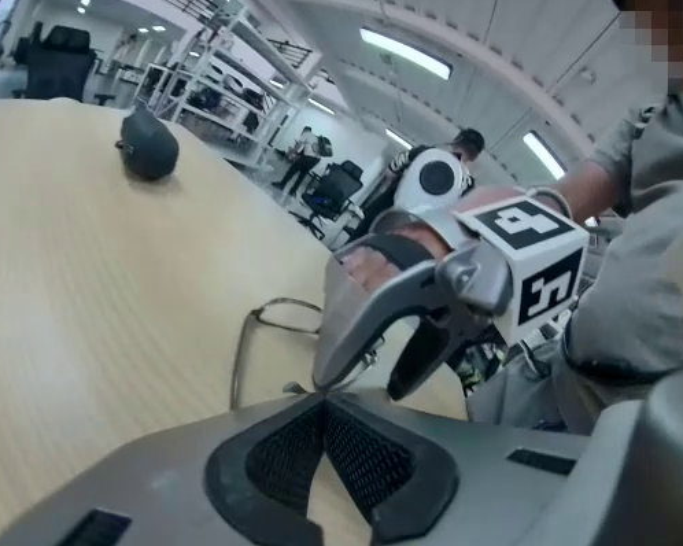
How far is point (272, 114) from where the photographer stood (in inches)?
131.55

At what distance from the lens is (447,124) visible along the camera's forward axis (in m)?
3.103

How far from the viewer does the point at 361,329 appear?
12.4 centimetres

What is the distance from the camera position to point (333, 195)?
2735 millimetres

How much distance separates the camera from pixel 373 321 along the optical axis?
124mm

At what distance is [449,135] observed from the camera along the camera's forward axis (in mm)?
3375
